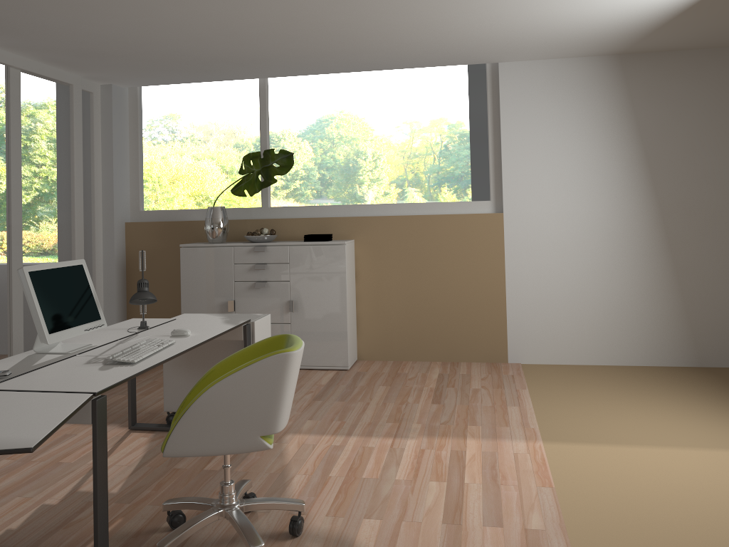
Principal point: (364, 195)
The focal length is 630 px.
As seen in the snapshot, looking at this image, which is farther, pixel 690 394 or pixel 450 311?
pixel 450 311

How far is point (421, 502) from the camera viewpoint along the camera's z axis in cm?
288

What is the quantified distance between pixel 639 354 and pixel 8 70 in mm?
5540

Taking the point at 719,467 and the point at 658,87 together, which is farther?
the point at 658,87

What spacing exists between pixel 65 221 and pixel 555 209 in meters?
4.22

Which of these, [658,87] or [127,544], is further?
[658,87]

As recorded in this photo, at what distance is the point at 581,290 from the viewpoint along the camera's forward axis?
5.35 metres

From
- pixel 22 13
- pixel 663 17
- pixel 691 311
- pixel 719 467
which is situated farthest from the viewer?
pixel 691 311

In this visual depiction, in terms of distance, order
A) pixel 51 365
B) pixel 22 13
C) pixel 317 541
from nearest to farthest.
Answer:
pixel 317 541 < pixel 51 365 < pixel 22 13

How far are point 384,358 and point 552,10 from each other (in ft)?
10.7

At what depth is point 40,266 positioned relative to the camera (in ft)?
9.93

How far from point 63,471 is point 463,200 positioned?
3693mm

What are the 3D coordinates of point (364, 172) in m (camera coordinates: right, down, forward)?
(0.00, -0.22, 5.82)

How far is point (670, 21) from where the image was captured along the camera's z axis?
4417 mm

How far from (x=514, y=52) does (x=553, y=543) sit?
3733mm

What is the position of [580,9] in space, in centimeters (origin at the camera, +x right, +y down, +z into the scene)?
(141, -122, 410)

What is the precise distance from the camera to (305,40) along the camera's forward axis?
15.3 ft

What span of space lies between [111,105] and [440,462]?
4481 mm

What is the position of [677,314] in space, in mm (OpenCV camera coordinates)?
(2600, 984, 5206)

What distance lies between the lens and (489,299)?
549 centimetres

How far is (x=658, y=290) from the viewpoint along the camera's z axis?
17.2 feet

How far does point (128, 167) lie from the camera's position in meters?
6.21

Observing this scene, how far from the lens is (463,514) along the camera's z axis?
9.03 ft
